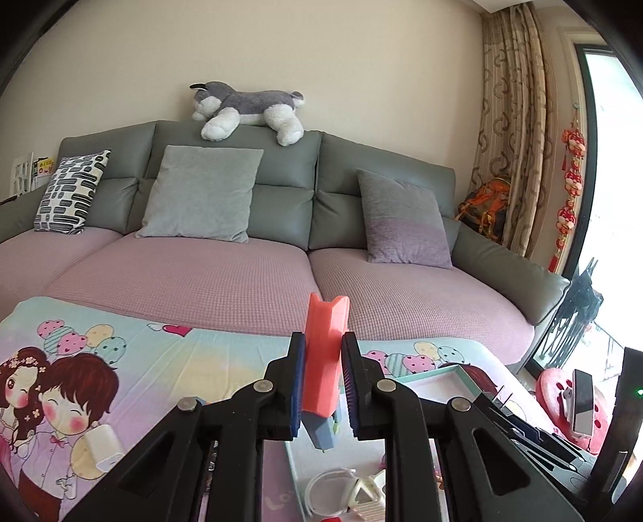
Query: Going by depth from the camera, is pixel (322, 337) the nearer one relative to pixel (185, 162)?
[1] No
[2] Yes
Result: [2]
Query: distance camera pixel (284, 386)
[1] 7.8 centimetres
[2] 4.5 centimetres
Result: [1]
Query: From the viewpoint of this shot, is pixel (470, 221) under 200 centimetres away?
[1] Yes
[2] No
Result: [1]
Query: Please report the distance between the lens and pixel (344, 95).
[1] 208.7 centimetres
[2] 106.8 centimetres
Result: [2]
Query: I'm checking: pixel (451, 223) further than 90 centimetres from the camera?
[1] Yes
[2] No
Result: [1]
Query: Please tell me the depth of pixel (323, 173) as seen from the camera.
[1] 166.4 centimetres
[2] 434.3 centimetres
[3] 268.8 centimetres
[4] 103.0 centimetres
Result: [4]
